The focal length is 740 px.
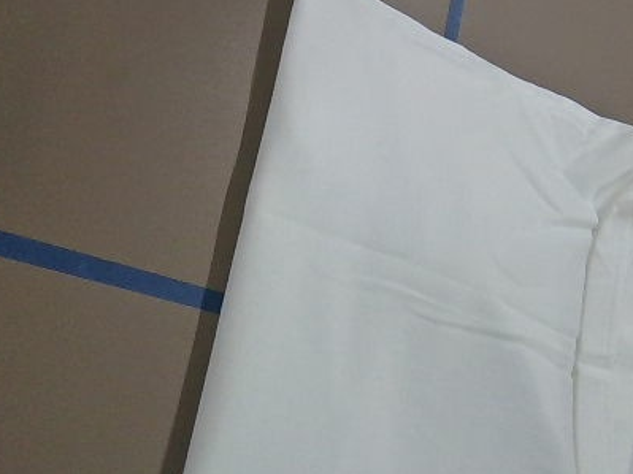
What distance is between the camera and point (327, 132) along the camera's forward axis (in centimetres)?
38.2

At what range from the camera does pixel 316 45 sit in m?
0.384

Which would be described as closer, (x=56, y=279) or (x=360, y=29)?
(x=56, y=279)

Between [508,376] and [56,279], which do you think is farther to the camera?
[508,376]

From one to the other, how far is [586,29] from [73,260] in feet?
1.218

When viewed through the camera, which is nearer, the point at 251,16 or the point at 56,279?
the point at 56,279

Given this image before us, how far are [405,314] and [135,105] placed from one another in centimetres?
17.3

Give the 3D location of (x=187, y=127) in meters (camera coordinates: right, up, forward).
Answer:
(-0.060, 0.052, 0.349)

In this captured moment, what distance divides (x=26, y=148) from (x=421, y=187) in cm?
20.3

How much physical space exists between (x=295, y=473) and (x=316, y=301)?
0.262ft

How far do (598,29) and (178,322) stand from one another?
35.8 cm

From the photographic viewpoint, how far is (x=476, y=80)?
43.9 cm

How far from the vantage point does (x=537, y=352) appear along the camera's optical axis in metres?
0.435

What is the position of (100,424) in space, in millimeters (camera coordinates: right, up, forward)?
(-89, -77, 318)

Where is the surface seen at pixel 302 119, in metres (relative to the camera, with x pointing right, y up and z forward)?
(-0.007, 0.060, 0.375)

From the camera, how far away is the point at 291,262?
0.362 meters

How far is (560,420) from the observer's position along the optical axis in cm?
43.7

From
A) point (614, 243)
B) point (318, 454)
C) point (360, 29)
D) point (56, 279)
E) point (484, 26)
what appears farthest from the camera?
point (614, 243)

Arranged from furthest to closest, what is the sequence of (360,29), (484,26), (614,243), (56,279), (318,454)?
(614,243) → (484,26) → (360,29) → (318,454) → (56,279)

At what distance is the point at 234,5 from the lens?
36.7cm

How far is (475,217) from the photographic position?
16.71 inches

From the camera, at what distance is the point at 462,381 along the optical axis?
406 mm

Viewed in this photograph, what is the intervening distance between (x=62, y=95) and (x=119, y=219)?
0.059 metres
